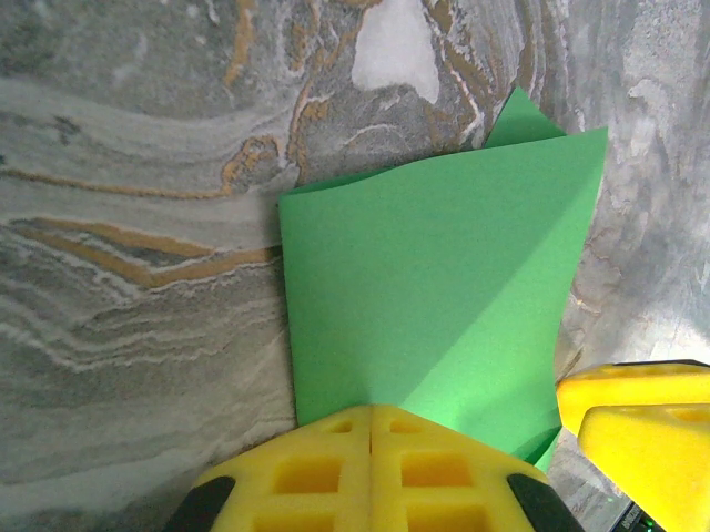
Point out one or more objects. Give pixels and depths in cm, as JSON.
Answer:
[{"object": "paper", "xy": [444, 278], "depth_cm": 9.3}]

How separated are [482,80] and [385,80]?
0.028 metres

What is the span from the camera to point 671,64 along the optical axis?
163 mm

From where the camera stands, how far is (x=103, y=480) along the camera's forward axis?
2.32 inches

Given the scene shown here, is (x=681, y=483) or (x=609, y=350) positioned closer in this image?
(x=681, y=483)

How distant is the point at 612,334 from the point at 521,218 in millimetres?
134

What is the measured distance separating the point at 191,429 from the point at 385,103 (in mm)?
62

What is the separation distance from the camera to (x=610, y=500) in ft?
1.025

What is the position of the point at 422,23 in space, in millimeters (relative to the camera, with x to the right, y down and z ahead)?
(11, -42, 75)

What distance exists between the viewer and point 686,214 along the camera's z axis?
239 mm

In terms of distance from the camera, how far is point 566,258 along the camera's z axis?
0.126 m

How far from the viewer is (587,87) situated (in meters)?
0.122

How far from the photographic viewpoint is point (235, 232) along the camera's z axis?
63 mm

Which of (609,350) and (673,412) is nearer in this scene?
(673,412)

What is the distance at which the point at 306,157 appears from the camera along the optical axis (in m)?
0.067

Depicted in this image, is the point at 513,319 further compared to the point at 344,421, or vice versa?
the point at 513,319

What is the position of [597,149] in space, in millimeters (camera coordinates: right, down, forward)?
(64, -32, 117)
